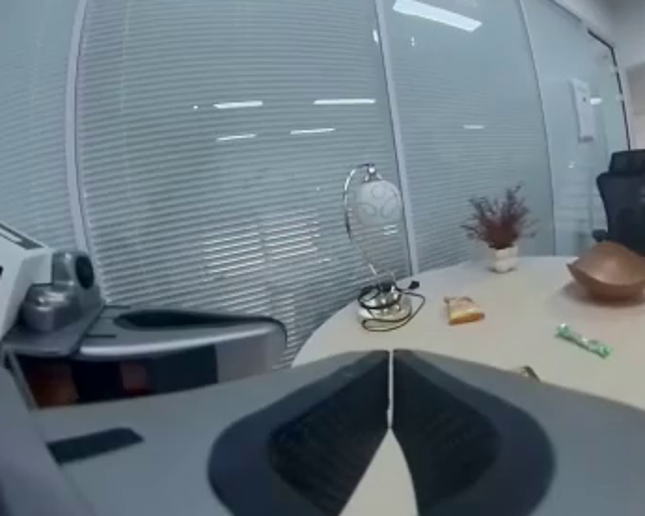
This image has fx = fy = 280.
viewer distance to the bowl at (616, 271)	46.9 cm.
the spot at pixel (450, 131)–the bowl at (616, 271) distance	83.2 cm.
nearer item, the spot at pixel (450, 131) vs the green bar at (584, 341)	The green bar at (584, 341).
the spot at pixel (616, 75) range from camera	152.4 cm.
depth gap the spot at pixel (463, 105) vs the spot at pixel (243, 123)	19.2 cm.
